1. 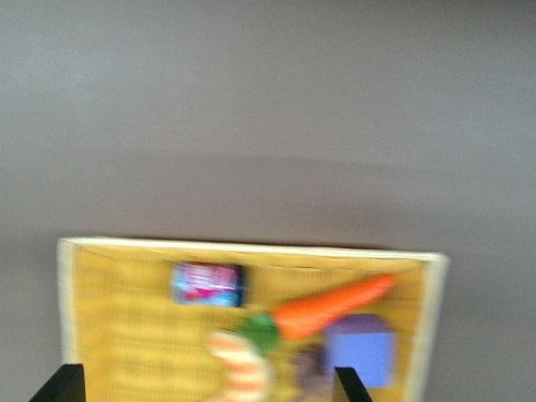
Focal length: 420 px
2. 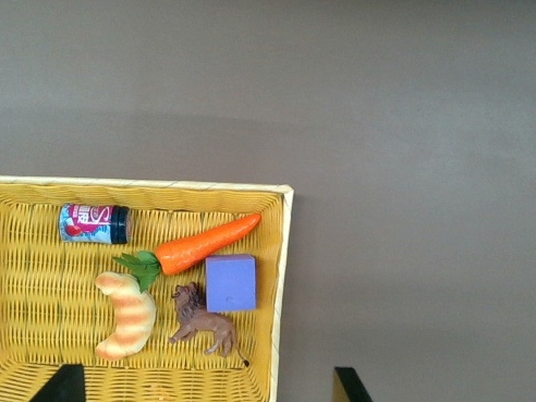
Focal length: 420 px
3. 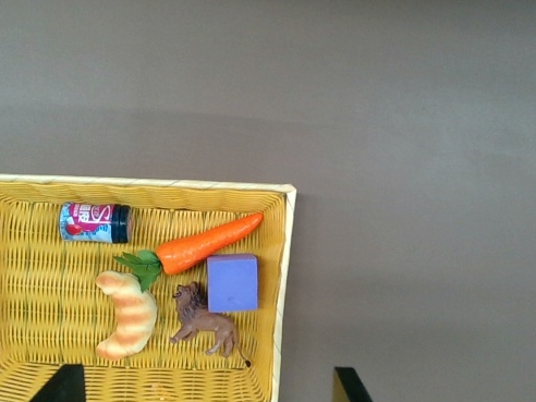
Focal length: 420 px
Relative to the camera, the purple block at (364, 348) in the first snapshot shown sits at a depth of 451 mm.
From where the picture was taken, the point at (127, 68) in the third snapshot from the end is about 456 mm away.
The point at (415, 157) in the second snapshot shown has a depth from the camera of 589 mm.
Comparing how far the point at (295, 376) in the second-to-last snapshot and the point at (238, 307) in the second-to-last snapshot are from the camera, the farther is the point at (295, 376) in the second-to-last snapshot.
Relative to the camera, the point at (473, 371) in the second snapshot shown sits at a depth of 615 mm.
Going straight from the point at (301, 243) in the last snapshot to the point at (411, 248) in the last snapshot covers 152 mm.
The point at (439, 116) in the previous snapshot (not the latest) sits 591 mm from the camera.
